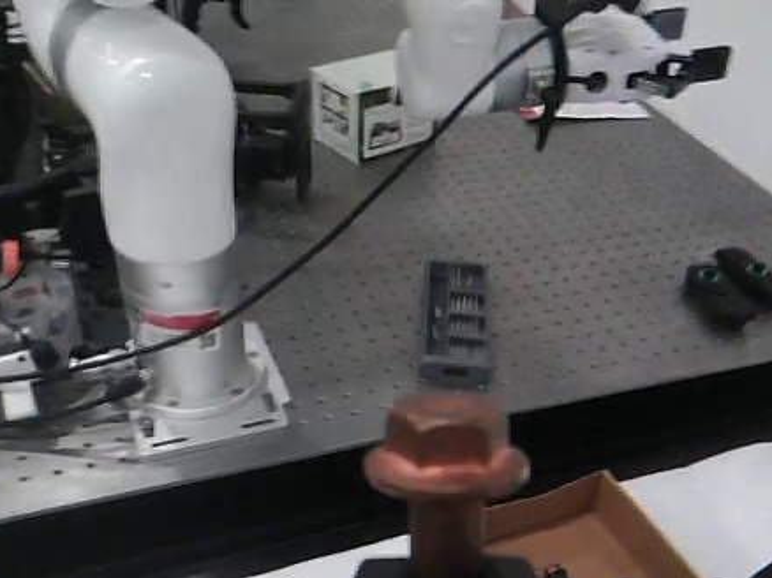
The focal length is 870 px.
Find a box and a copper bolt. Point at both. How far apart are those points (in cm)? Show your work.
Box: pixel (362, 124), depth: about 107.1 cm
Copper bolt: pixel (445, 459), depth: about 9.8 cm
Offset in the image plane: about 34.2 cm
Depth offset = 107.1 - 9.8 = 97.3 cm
Total distance = sqrt(offset in the image plane^2 + depth offset^2) = sqrt(34.2^2 + 97.3^2) = 103.1 cm
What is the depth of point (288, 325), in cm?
84.4
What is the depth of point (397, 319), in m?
0.865
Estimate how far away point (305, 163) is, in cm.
100.3
